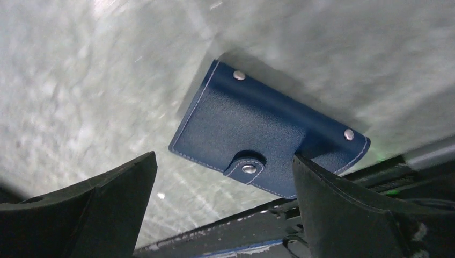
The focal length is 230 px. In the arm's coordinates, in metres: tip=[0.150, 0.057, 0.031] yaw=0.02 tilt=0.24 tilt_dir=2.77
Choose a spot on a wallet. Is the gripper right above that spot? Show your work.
Wallet: at (247, 126)
Where the gripper would land: (224, 151)
Gap right in the picture ≈ 0.013 m
Gap up in the picture ≈ 0.022 m
Picture right, in the arm's axes = (cos(yaw), sin(yaw)) = (cos(0.02), sin(0.02)) = (1.000, 0.020)
Picture up, in the arm's axes = (-sin(yaw), cos(yaw)) = (-0.020, 1.000)
Move = gap right × picture right + gap up × picture up = 0.013 × (1.000, 0.020) + 0.022 × (-0.020, 1.000) = (0.013, 0.022) m
New position = tip + move = (0.150, 0.057) + (0.013, 0.022) = (0.163, 0.079) m
Distance to move = √(0.013² + 0.022²) = 0.026 m
Lined up (within 0.02 m)? 0.026 ≥ 0.02, so no
